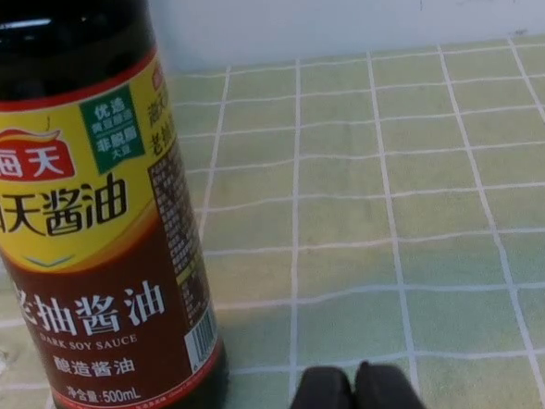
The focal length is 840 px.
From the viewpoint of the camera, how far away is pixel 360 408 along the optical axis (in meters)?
0.10

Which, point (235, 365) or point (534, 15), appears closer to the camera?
point (235, 365)

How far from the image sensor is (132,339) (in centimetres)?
27.1

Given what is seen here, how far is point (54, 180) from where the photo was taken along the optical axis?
23.6cm

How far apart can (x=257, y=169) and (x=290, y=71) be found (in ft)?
0.40

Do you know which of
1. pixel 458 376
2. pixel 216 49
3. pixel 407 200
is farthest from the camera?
pixel 216 49

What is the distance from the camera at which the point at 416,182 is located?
1.425 ft

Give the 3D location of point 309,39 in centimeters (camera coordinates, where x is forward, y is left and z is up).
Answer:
(57.2, -2.5, 11.3)

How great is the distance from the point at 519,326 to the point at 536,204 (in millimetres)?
90

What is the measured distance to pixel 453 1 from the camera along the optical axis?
554 millimetres

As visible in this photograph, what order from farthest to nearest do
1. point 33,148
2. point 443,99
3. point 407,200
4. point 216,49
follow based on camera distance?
point 216,49 → point 443,99 → point 407,200 → point 33,148

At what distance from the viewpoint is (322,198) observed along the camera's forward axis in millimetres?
431

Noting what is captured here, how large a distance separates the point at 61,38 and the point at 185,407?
0.14 metres

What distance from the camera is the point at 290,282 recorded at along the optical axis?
378mm

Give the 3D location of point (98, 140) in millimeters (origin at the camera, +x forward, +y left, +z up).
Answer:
(233, 47, 18)

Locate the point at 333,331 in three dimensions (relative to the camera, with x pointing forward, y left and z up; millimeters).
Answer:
(348, -25, -53)

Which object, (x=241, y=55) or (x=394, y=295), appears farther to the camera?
(x=241, y=55)

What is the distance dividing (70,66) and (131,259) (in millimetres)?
64

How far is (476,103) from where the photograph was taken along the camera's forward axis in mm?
496

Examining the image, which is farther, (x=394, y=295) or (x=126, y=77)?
(x=394, y=295)

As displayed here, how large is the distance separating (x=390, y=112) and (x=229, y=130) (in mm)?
97

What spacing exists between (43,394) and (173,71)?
0.30 metres

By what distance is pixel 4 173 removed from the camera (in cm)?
23.6
